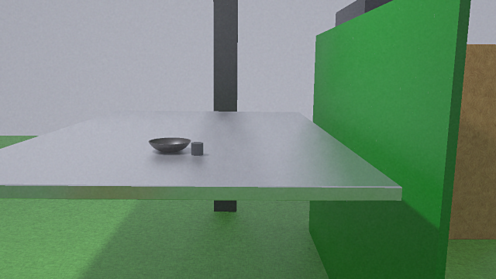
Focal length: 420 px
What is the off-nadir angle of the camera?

81 degrees

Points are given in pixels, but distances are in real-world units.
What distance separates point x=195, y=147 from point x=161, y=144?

9 cm

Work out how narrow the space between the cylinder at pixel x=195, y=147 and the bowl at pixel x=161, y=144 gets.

2 cm

